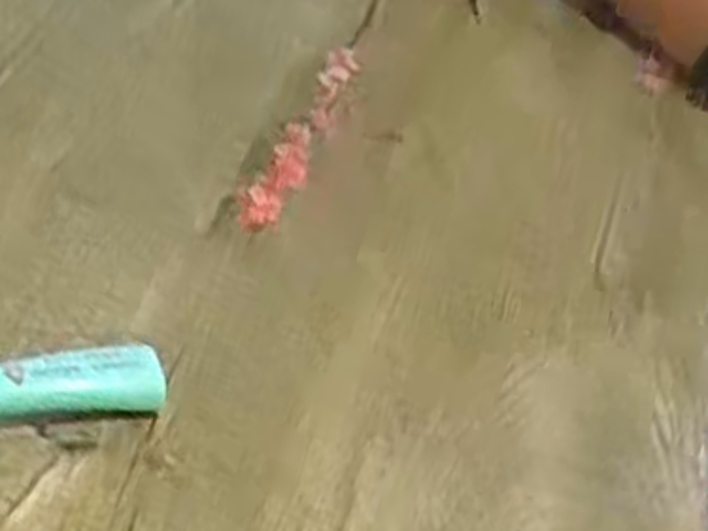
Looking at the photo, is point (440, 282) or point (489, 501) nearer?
point (489, 501)

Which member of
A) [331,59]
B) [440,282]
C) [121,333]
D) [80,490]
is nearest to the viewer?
[80,490]

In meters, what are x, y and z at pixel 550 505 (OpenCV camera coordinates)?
(0.069, 0.085, 0.439)

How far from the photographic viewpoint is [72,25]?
644 millimetres

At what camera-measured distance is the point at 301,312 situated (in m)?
0.497

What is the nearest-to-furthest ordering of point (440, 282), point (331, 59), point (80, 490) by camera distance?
point (80, 490)
point (440, 282)
point (331, 59)

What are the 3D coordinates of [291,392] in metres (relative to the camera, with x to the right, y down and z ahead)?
(-0.023, 0.048, 0.456)

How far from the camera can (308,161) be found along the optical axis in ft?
1.886

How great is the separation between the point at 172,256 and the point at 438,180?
154 millimetres

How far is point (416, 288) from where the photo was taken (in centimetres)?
52.0

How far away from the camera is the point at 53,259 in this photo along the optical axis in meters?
0.493

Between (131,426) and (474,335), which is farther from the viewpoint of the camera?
(474,335)

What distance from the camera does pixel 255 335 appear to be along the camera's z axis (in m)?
0.480

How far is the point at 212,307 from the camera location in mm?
486

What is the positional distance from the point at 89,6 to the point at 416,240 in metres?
0.242

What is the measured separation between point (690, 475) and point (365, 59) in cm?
34.9

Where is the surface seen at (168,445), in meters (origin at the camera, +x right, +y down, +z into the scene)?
(-0.065, 0.063, 0.422)

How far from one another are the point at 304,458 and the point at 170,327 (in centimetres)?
8.0

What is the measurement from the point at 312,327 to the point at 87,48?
0.746ft

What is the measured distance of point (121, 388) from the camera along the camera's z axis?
420mm

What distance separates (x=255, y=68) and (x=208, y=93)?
40 mm

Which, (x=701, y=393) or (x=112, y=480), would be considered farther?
(x=701, y=393)

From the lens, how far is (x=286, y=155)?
0.580m
